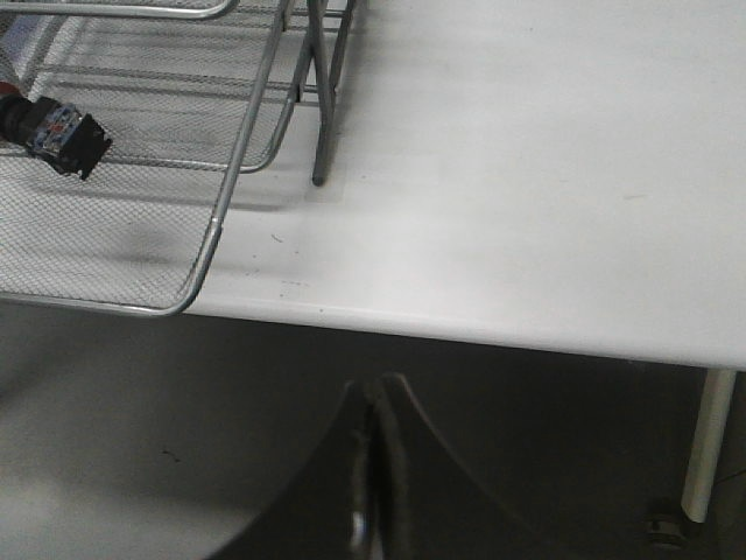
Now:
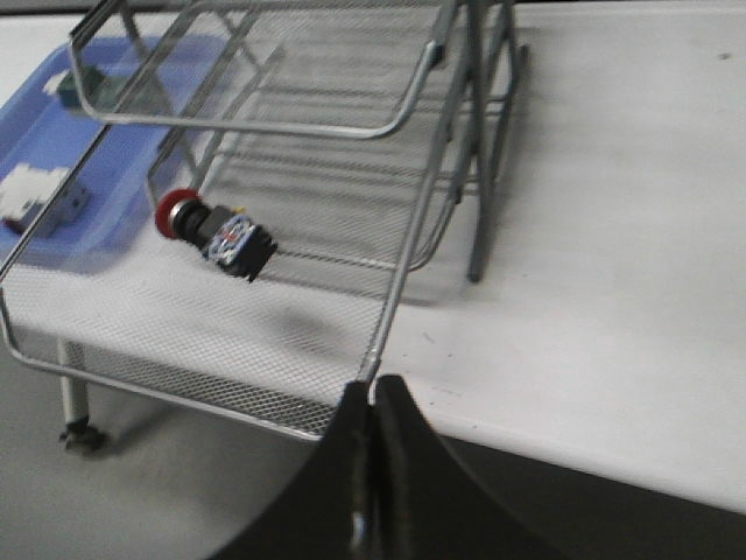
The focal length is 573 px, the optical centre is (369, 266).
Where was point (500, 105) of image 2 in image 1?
[339, 20]
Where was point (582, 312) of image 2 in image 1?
[414, 206]
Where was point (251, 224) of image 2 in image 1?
[79, 115]
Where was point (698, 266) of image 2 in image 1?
[509, 162]
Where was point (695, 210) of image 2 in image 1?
[507, 115]
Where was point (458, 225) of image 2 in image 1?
[302, 134]
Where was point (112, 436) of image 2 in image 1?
out of view
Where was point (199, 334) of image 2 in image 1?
[33, 252]
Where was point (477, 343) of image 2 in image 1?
[322, 239]
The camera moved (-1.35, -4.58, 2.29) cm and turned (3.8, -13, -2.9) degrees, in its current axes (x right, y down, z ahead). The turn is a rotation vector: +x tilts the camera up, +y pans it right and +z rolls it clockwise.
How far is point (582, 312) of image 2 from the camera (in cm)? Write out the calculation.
Same point in image 1: (414, 206)
Lens distortion: small
Corrected for the turn = (414, 206) rotated by (-3.8, 13, 2.9) degrees = (551, 248)
Shift in y = 248 - 312 = -64 px
Pixels from centre = 248 - 266 = -18 px
Depth = (focal length * move down - pixels from centre * move ahead) / shift = (573 * (-4.58) - (-18) * 2.29) / (-64) = (-2624.34 - (-41.22)) / (-64) = -2583.12 / (-64) = 40.4 cm
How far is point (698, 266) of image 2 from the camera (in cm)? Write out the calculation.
Same point in image 1: (509, 162)
Lens distortion: small
Corrected for the turn = (509, 162) rotated by (-3.8, 13, 2.9) degrees = (660, 205)
Shift in y = 205 - 266 = -61 px
Pixels from centre = 205 - 266 = -61 px
Depth = (focal length * move down - pixels from centre * move ahead) / shift = (573 * (-4.58) - (-61) * 2.29) / (-61) = (-2624.34 - (-139.69)) / (-61) = -2484.65 / (-61) = 40.7 cm
